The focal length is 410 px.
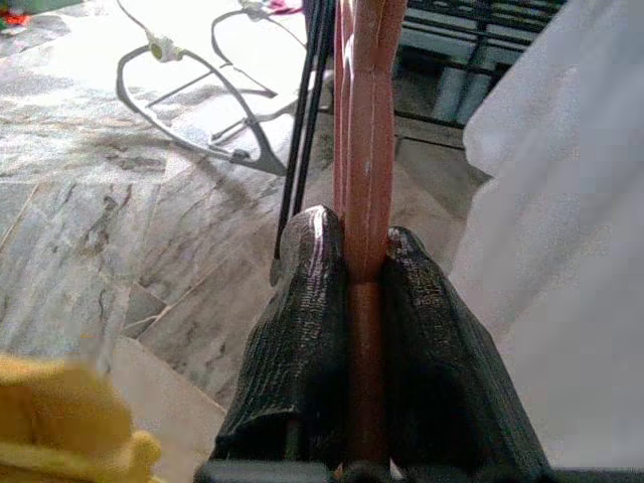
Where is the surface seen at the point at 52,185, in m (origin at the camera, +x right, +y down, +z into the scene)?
(-0.686, -0.131, 1.030)

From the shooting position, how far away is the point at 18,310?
80.5 centimetres

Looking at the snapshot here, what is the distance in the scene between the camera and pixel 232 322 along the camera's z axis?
84.1cm

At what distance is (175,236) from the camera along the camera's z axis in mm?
968

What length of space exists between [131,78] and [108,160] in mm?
414

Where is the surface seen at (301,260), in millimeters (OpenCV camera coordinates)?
(-4, 4, 73)

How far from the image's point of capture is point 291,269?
7.2 cm

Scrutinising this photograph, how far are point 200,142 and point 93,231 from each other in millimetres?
411

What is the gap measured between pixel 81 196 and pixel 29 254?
0.626ft

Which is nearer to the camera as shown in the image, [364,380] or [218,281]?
[364,380]

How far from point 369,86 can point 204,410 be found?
2.489ft

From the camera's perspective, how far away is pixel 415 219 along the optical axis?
109.8 cm

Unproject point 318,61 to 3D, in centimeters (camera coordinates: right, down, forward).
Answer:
(-0.7, -30.4, 70.5)

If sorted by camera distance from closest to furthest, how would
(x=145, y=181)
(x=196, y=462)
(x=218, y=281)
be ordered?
(x=196, y=462) < (x=218, y=281) < (x=145, y=181)

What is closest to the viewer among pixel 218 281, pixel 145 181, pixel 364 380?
pixel 364 380

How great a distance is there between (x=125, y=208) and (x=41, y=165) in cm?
28.8

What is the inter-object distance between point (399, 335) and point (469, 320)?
1.1 centimetres

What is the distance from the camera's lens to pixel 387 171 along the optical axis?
0.259 feet

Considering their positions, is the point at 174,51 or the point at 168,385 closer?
the point at 168,385

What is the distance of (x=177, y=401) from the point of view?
0.728 metres

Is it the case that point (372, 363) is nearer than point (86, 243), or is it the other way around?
point (372, 363)

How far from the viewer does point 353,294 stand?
0.075 m

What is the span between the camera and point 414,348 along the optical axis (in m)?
0.060
